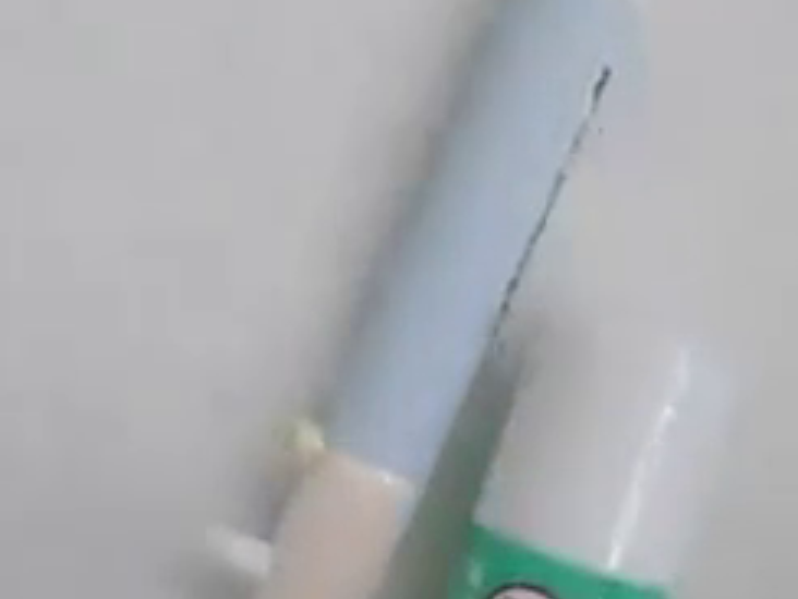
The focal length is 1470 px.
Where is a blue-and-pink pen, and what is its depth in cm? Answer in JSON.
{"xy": [560, 37], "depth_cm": 13.9}
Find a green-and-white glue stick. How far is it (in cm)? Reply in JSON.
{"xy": [609, 443], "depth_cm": 13.9}
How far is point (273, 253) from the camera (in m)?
0.146
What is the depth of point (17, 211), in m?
0.148
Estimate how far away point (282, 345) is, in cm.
14.6
